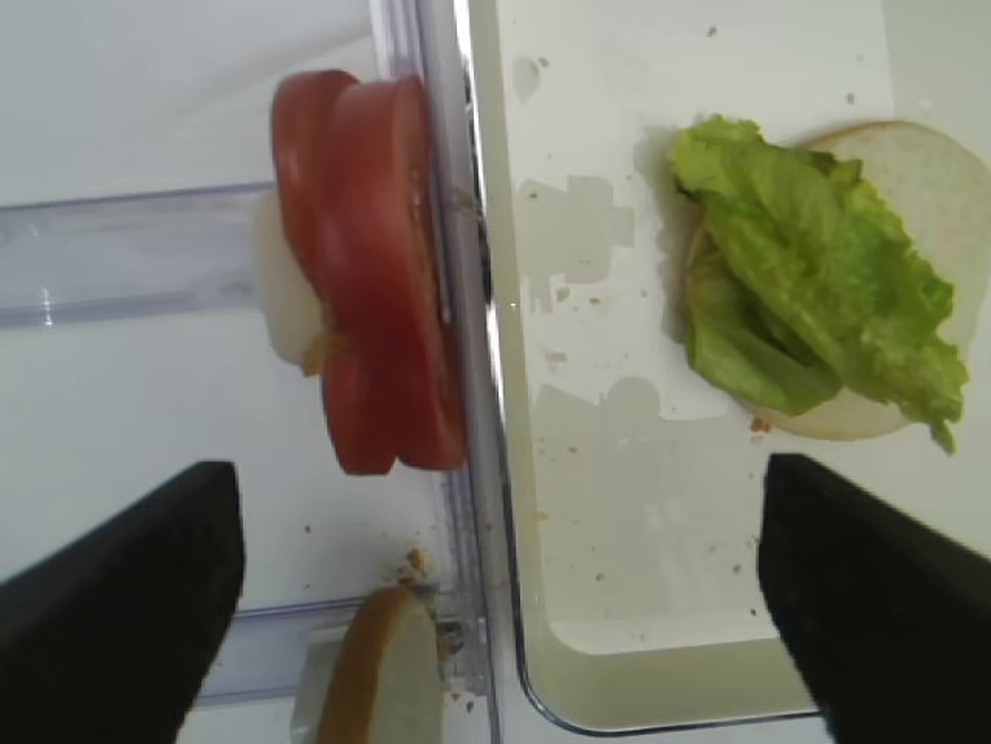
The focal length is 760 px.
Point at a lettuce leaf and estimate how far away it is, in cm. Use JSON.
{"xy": [821, 278], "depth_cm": 18.0}
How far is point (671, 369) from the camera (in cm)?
23.1
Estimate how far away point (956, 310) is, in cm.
21.7
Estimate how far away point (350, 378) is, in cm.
16.4
